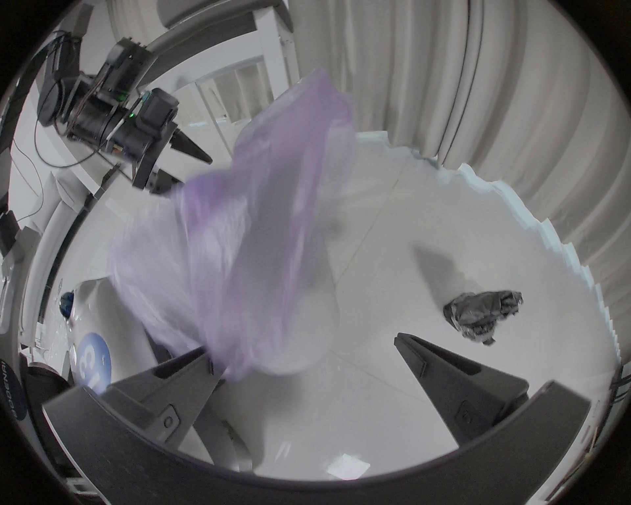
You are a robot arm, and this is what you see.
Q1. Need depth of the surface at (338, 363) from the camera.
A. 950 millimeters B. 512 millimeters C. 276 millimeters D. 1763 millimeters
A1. C

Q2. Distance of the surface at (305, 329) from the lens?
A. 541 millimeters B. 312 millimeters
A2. B

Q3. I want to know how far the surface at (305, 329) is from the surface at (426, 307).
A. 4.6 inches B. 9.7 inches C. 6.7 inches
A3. B

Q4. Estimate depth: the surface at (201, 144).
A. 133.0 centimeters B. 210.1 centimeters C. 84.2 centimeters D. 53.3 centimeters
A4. C

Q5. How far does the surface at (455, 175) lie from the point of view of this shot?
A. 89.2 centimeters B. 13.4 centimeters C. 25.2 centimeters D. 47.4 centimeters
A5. D

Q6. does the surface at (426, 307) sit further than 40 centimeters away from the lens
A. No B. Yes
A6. A

